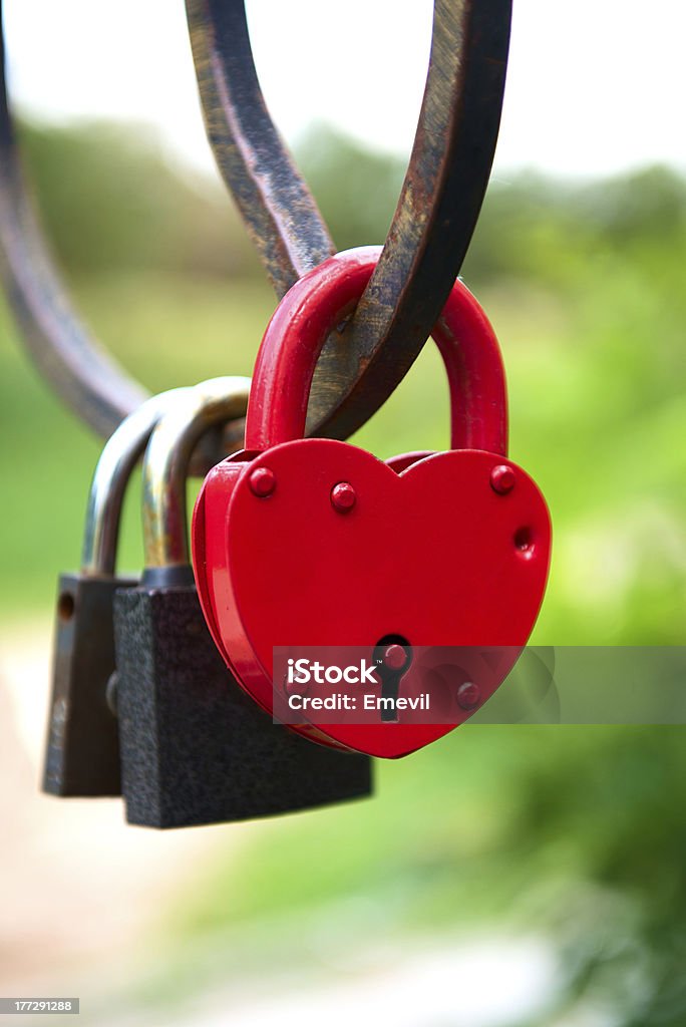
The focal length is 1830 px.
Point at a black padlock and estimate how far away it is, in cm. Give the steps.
Pixel: (191, 677)
Edge pixels: (160, 421), (228, 818)
Apparent size = √((228 − 160)² + (818 − 421)²) = 403 px
Physical size ≈ 7.1 cm
Distance = focal length × physical size ÷ apparent size = 1830 × 7.1 ÷ 403 = 32.2 cm
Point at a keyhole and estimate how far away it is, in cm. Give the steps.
Pixel: (391, 671)
Edge pixels: (388, 722), (393, 635)
Apparent size = √((393 − 388)² + (722 − 635)²) = 87 px
Physical size ≈ 1.3 cm
Distance = focal length × physical size ÷ apparent size = 1830 × 1.3 ÷ 87 = 27.3 cm
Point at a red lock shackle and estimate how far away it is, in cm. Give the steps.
Pixel: (319, 321)
Edge pixels: (260, 347), (504, 372)
Apparent size = √((504 − 260)² + (372 − 347)²) = 245 px
Physical size ≈ 3.8 cm
Distance = focal length × physical size ÷ apparent size = 1830 × 3.8 ÷ 245 = 28.4 cm
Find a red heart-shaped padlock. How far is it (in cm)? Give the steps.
Pixel: (370, 520)
Edge pixels: (370, 249), (370, 754)
Apparent size = 754 − 249 = 505 px
Physical size ≈ 7.7 cm
Distance = focal length × physical size ÷ apparent size = 1830 × 7.7 ÷ 505 = 27.9 cm
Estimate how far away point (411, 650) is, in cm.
28.0
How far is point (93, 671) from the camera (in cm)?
35.7
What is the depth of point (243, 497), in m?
0.27
